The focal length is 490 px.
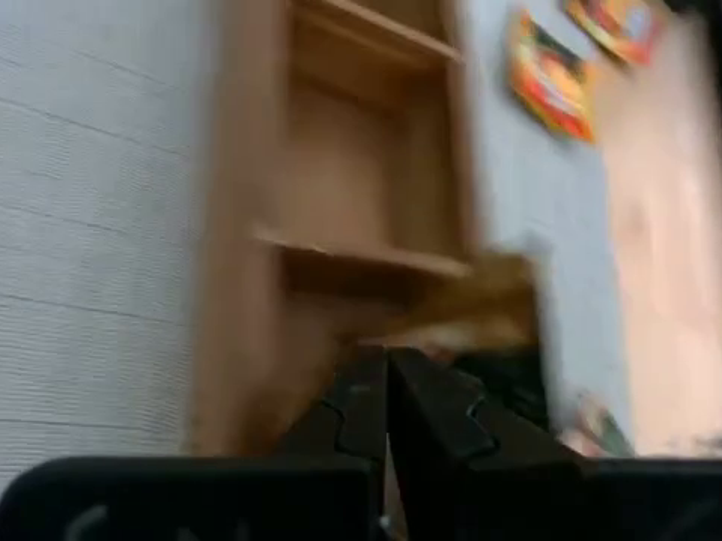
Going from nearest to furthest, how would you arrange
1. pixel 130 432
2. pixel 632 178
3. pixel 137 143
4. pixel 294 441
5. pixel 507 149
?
1. pixel 294 441
2. pixel 130 432
3. pixel 137 143
4. pixel 507 149
5. pixel 632 178

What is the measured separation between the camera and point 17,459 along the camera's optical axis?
4.54 inches

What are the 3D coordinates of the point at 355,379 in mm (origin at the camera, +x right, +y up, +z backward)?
(-1, -18, -82)

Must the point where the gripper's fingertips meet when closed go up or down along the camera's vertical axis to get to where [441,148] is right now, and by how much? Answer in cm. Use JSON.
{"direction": "up", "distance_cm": 5.9}

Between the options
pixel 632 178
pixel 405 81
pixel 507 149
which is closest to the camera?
pixel 405 81

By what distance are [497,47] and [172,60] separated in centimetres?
17.8

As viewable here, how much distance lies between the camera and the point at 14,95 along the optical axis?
0.136m

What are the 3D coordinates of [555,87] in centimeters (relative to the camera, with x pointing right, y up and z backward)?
(10.7, 10.1, -27.4)

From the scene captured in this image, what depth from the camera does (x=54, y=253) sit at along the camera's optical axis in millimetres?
131

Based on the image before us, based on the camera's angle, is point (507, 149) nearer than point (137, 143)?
No

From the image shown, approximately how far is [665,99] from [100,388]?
15.94 inches

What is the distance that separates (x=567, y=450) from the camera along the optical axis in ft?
0.202

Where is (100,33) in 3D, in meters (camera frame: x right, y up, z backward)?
(-0.085, 0.077, -0.154)

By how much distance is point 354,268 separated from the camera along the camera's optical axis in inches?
5.45

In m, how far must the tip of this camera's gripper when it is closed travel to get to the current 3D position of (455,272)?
0.044

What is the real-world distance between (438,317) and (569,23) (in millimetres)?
267

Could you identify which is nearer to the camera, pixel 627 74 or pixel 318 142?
pixel 318 142

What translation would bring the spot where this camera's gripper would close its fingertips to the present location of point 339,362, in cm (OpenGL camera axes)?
(-1.2, -1.2, -5.2)

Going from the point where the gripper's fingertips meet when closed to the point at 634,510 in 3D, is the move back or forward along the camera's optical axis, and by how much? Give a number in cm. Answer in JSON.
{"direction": "back", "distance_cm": 7.2}

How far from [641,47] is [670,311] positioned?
0.183m

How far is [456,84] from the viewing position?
6.40 inches

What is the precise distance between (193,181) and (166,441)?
0.266 ft

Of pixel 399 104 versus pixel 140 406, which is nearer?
pixel 140 406

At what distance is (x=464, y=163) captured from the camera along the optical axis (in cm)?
15.3

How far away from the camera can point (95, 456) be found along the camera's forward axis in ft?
0.408

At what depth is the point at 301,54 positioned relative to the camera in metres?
0.160

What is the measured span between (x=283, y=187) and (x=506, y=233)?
0.380ft
